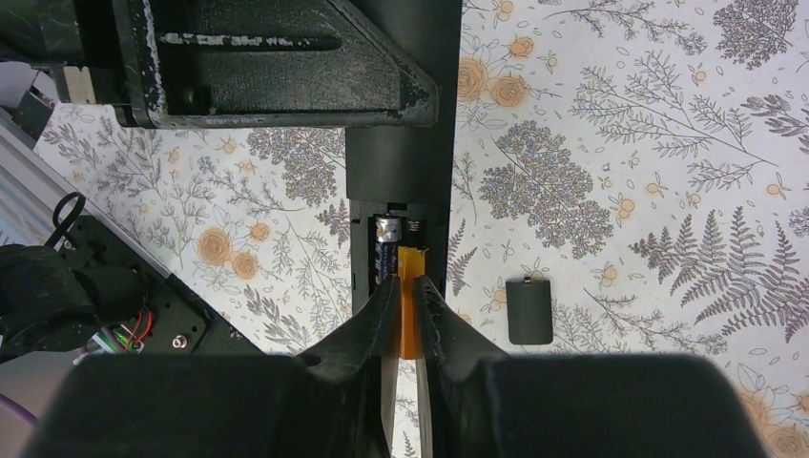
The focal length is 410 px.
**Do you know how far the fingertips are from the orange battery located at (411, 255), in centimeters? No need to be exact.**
roughly 1 cm

